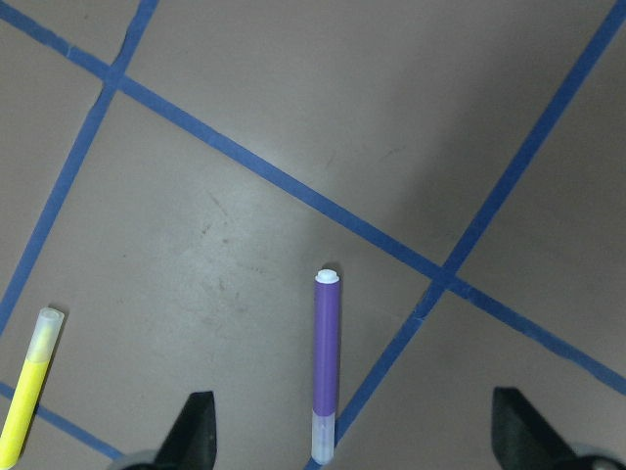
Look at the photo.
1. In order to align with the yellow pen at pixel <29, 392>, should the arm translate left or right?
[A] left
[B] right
A
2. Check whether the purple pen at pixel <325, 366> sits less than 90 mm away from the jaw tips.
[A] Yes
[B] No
B
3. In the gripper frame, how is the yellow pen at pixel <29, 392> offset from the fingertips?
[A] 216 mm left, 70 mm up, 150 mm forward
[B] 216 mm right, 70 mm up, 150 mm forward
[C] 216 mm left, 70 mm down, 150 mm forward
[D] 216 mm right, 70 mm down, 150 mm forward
C
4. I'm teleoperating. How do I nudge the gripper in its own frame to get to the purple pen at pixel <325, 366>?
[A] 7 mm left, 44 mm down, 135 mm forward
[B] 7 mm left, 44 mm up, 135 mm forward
A
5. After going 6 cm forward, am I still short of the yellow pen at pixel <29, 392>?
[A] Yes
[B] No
A
